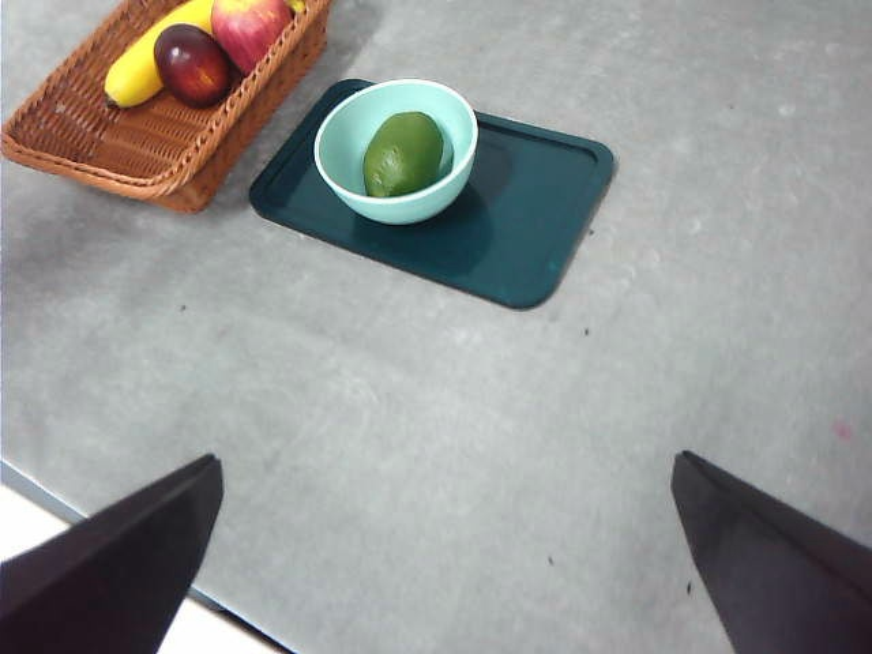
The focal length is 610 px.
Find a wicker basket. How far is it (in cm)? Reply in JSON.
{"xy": [138, 143], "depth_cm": 54.5}
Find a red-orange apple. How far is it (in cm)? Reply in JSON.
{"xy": [252, 27], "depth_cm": 51.9}
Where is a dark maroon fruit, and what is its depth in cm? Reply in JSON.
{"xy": [192, 64], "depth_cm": 51.4}
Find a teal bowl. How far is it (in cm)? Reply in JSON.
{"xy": [344, 136], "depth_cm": 46.4}
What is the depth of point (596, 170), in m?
0.471
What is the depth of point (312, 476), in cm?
38.8
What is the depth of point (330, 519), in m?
0.374
